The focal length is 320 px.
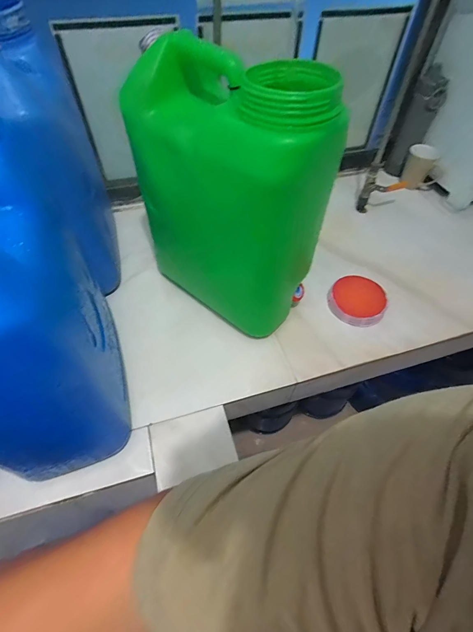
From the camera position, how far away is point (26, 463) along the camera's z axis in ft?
1.353

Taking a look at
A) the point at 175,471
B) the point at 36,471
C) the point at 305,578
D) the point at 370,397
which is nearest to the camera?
the point at 305,578

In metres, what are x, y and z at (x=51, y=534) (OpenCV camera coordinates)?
(-0.381, 0.448, 0.668)

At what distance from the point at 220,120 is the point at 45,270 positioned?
0.265 meters

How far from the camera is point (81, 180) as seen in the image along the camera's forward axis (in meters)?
0.591

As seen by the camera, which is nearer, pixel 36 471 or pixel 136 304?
pixel 36 471

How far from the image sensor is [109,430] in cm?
47.7

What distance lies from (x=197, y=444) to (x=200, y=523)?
34.2 centimetres

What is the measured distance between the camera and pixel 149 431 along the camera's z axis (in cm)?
53.6

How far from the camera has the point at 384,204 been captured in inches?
37.15

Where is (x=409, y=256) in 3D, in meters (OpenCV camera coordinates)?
(0.551, -0.190, 1.039)

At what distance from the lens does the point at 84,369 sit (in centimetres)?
37.3

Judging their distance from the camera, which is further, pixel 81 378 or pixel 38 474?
pixel 38 474

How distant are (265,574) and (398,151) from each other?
1.143 m

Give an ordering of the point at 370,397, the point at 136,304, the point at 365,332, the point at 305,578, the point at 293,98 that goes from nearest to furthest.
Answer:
the point at 305,578 → the point at 293,98 → the point at 365,332 → the point at 136,304 → the point at 370,397

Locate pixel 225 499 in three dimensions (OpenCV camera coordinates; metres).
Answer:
(-0.007, 0.108, 0.192)

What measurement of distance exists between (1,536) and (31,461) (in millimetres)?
373

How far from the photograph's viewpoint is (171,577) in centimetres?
18.2

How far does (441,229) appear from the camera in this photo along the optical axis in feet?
3.047

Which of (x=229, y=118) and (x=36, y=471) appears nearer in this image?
(x=229, y=118)

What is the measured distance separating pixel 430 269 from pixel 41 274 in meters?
1.075

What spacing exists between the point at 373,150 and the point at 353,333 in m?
0.577

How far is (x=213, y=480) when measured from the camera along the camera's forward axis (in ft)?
0.680
